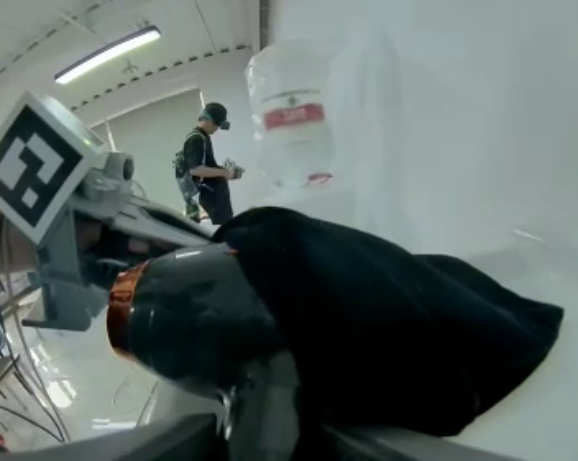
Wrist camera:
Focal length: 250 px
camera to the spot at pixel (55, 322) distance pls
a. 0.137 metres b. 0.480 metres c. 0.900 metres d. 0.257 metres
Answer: a. 0.137 metres
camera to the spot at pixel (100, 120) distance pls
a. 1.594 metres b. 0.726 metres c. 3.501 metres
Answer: c. 3.501 metres
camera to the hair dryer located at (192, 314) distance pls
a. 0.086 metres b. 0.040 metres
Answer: a. 0.086 metres
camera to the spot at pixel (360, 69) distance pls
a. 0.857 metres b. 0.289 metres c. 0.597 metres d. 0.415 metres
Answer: a. 0.857 metres
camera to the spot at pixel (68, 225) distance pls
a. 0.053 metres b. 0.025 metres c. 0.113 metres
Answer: c. 0.113 metres
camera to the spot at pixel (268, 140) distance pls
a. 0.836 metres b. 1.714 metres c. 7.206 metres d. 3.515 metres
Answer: a. 0.836 metres
